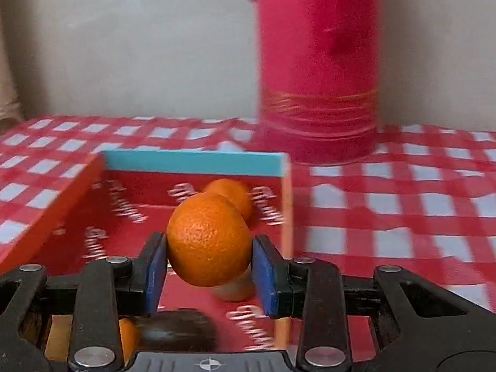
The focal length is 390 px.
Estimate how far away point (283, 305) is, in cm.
9.7
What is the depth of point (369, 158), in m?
0.41
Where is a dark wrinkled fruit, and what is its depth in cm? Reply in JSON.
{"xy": [185, 329], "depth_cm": 19.0}
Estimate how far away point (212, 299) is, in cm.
24.9
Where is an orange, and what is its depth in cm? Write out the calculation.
Position in the image: (208, 237)
Edge pixels: (208, 192), (208, 286)
Span in pixels = 286 − 192 = 94 px
Actual span ≈ 3.5 cm
Distance from the camera = focal length × actual span / span in pixels = 390 × 3.5 / 94 = 14.5 cm
